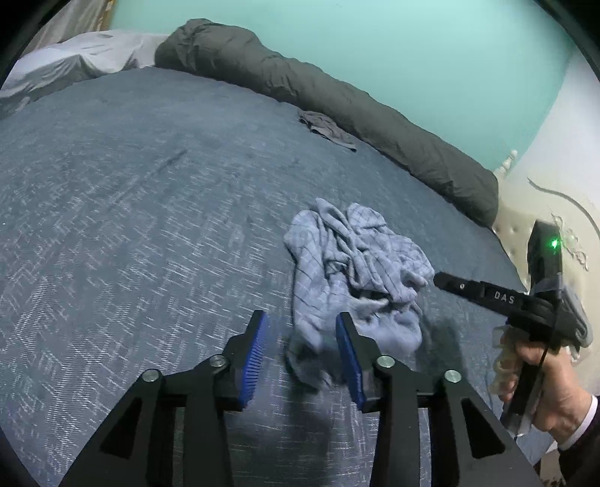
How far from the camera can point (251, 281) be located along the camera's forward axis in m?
0.196

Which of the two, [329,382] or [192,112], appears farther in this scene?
[192,112]

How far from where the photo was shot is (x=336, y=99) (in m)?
0.676

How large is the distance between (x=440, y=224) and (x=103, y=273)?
2.471ft

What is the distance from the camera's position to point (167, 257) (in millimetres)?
166

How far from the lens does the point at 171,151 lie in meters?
0.250

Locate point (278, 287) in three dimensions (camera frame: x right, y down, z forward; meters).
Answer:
(-0.021, 0.030, 0.207)

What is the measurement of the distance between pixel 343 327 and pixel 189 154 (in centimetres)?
28.7

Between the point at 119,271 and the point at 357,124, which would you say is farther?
the point at 357,124

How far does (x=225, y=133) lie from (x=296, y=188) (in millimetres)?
171

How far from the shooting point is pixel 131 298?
0.130 m

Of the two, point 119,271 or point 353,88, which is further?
point 353,88

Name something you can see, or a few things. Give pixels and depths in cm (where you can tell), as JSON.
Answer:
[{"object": "crumpled light-blue checked garment", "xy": [356, 262], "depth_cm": 22.3}, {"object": "small dark grey garment", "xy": [326, 129], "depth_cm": 61.5}, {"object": "rolled dark grey duvet", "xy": [338, 97], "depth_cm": 67.8}, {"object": "blue-grey bed cover", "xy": [131, 225], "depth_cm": 16.3}, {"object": "cream headboard", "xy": [544, 210]}]

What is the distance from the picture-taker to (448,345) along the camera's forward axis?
266 millimetres

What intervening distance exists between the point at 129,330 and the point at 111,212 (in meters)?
0.114

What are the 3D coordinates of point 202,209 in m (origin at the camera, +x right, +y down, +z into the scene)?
(-0.100, -0.045, 0.216)

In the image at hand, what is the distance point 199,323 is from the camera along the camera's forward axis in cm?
15.0

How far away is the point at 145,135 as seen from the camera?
0.245 meters
